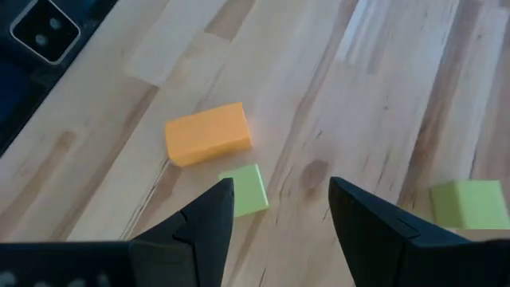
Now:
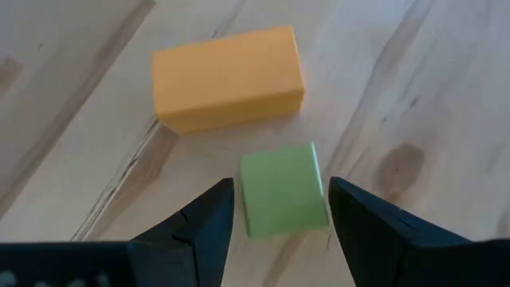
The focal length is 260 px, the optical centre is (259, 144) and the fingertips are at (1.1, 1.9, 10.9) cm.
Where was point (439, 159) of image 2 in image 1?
[336, 165]
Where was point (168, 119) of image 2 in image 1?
[176, 159]
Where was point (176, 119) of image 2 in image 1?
[180, 159]
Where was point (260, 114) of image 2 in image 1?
[227, 152]
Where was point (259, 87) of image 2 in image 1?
[225, 138]
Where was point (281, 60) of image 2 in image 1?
[236, 123]
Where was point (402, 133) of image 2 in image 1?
[313, 153]
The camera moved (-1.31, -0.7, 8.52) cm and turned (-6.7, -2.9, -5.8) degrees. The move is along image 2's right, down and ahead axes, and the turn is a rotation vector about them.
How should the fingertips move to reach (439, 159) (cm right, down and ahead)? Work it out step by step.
Same point in image 1: (336, 165)
Lens distortion: small
Corrected for the turn = (336, 165) rotated by (6.7, 2.9, 5.8) degrees = (349, 143)
Shift in x = 349 - 439 = -90 px
Pixels from centre = 349 - 259 = 90 px
Depth = (focal length * move right - pixels from centre * move ahead) / shift = (260 * (-1.31) - 90 * 8.52) / (-90) = (-340.6 - 766.8) / (-90) = -1107.4 / (-90) = 12.3 cm
Right of the camera = (x - centre x) * depth / focal length = (439 - 259) * 12.3 / 260 = 8.5 cm
Down from the camera = (y - centre y) * depth / focal length = (159 - 144) * 12.3 / 260 = 0.7 cm
From the fingertips = (right, down, depth) - fingertips = (8.5, 0.7, 12.3) - (1.1, 1.9, 10.9) = (7.4, -1.2, 1.4) cm
Between the fingers? no
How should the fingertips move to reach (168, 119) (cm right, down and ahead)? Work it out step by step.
Same point in image 1: (176, 159)
Lens distortion: small
Corrected for the turn = (176, 159) rotated by (6.7, 2.9, 5.8) degrees = (191, 121)
Shift in x = 191 - 168 = 23 px
Pixels from centre = 191 - 259 = -68 px
Depth = (focal length * move right - pixels from centre * move ahead) / shift = (260 * (-1.31) - (-68) * 8.52) / 23 = (-340.6 - (-579.36)) / 23 = 238.76 / 23 = 10.4 cm
Right of the camera = (x - centre x) * depth / focal length = (168 - 259) * 10.4 / 260 = -3.6 cm
Down from the camera = (y - centre y) * depth / focal length = (119 - 144) * 10.4 / 260 = -1.0 cm
From the fingertips = (right, down, depth) - fingertips = (-3.6, -1.0, 10.4) - (1.1, 1.9, 10.9) = (-4.7, -2.9, -0.5) cm
Between the fingers? no
